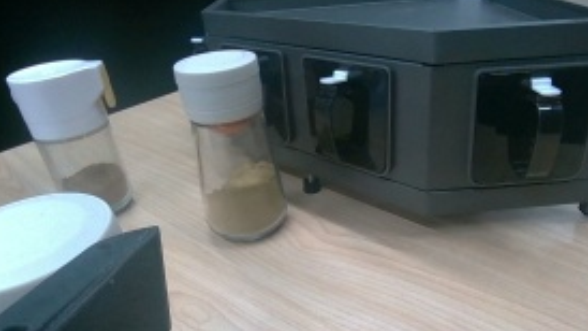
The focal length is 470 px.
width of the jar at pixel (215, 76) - 5 cm.
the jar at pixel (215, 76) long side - 15 cm.
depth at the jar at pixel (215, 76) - 31 cm.
